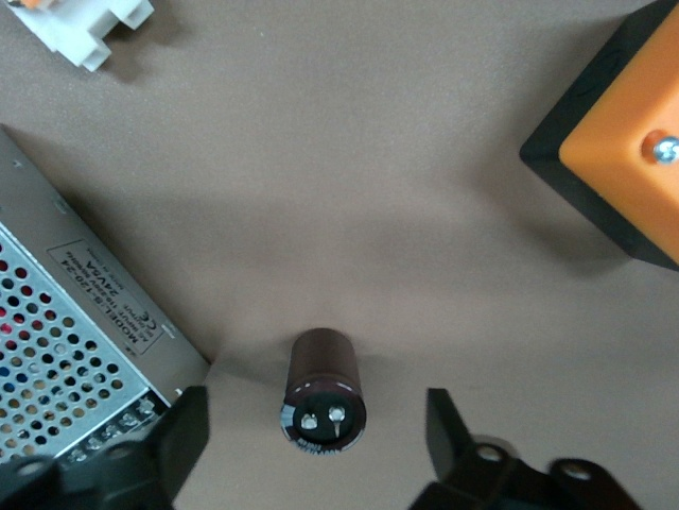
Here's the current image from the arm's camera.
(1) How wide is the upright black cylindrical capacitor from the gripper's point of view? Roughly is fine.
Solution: Something like 1 in.
